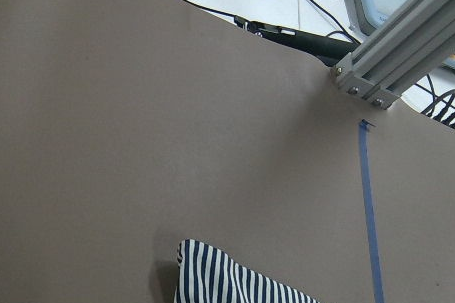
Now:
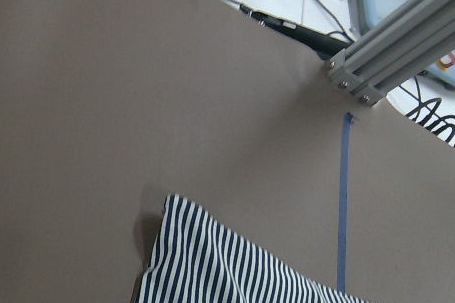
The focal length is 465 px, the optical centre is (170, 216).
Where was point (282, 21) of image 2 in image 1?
[280, 29]
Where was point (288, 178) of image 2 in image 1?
[309, 201]
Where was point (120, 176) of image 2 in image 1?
[127, 225]
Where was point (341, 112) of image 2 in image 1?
[355, 120]
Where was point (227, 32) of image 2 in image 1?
[225, 50]
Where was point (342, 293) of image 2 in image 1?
out of view
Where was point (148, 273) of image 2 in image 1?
out of view
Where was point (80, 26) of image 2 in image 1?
[67, 64]
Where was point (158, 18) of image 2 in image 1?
[150, 45]
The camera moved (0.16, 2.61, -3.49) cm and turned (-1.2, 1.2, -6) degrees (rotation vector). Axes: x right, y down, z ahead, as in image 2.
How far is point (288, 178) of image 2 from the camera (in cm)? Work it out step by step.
Match in image 1: (309, 201)
Lens distortion: small
With the camera's turn undone = (309, 201) rotated by (1.2, -1.2, 6) degrees = (300, 205)
Disparity in y = 205 - 178 = 27 px
Pixels from centre = 205 - 216 = -11 px
Depth = (focal length * move down - pixels from centre * move ahead) / disparity = (465 * 2.61 - (-11) * (-3.49)) / 27 = (1213.65 - 38.39) / 27 = 1175.26 / 27 = 43.5 cm
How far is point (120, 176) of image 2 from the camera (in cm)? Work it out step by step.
Match in image 1: (127, 225)
Lens distortion: small
With the camera's turn undone = (127, 225) rotated by (1.2, -1.2, 6) degrees = (117, 210)
Disparity in y = 210 - 176 = 34 px
Pixels from centre = 210 - 216 = -6 px
Depth = (focal length * move down - pixels from centre * move ahead) / disparity = (465 * 2.61 - (-6) * (-3.49)) / 34 = (1213.65 - 20.94) / 34 = 1192.71 / 34 = 35.1 cm
